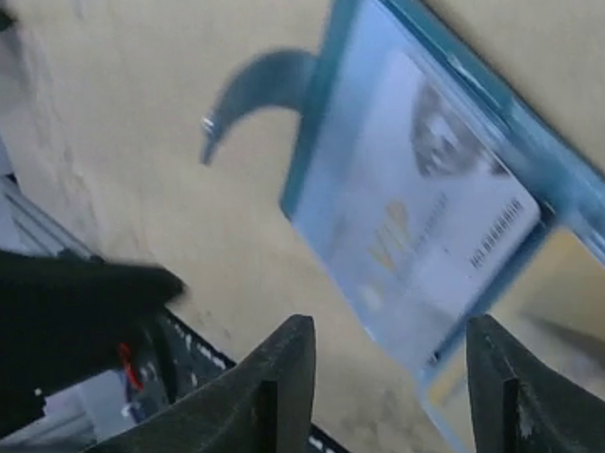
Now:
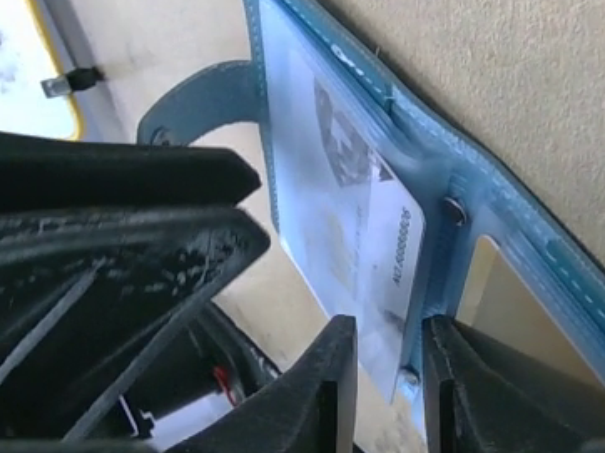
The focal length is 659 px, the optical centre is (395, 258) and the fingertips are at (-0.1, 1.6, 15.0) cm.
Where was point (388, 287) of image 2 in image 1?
[459, 268]
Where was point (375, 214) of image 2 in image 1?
[467, 204]
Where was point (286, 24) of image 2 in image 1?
[397, 28]
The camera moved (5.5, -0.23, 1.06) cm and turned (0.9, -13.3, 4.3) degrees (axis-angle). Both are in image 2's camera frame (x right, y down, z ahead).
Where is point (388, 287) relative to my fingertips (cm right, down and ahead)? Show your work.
Same point in image 1: (459, 268)
Lens distortion: small
With the camera's turn undone = (459, 268) rotated by (-0.9, 13.3, -4.3) degrees = (621, 268)
Disparity in x = 621 - 388 = 233 px
Pixels from centre = 621 - 395 = 226 px
Depth = (focal length * move right - pixels from centre * move ahead) / disparity = (659 * 5.5 - 226 * 1.06) / 233 = (3624.5 - 239.56) / 233 = 3384.94 / 233 = 14.5 cm
Right of the camera = (x - centre x) * depth / focal length = (388 - 395) * 14.5 / 659 = -0.2 cm
Down from the camera = (y - centre y) * depth / focal length = (287 - 258) * 14.5 / 659 = 0.6 cm
From the fingertips = (right, down, depth) - fingertips = (-0.2, 0.6, 14.5) - (-0.1, 1.6, 15.0) = (-0.1, -1.0, -0.5) cm
Would closing now pinch that exact spot? yes
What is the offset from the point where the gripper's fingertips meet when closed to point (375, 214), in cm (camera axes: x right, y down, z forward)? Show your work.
Same point in image 1: (467, 204)
Lens distortion: small
With the camera's turn undone = (467, 204) rotated by (-0.9, 13.3, -4.3) degrees = (624, 200)
Disparity in x = 624 - 375 = 249 px
Pixels from centre = 624 - 395 = 229 px
Depth = (focal length * move right - pixels from centre * move ahead) / disparity = (659 * 5.5 - 229 * 1.06) / 249 = (3624.5 - 242.74) / 249 = 3381.76 / 249 = 13.6 cm
Right of the camera = (x - centre x) * depth / focal length = (375 - 395) * 13.6 / 659 = -0.4 cm
Down from the camera = (y - centre y) * depth / focal length = (214 - 258) * 13.6 / 659 = -0.9 cm
From the fingertips = (right, down, depth) - fingertips = (-0.4, -0.9, 13.6) - (-0.1, 1.6, 15.0) = (-0.3, -2.5, -1.4) cm
Would closing now pinch that exact spot? no
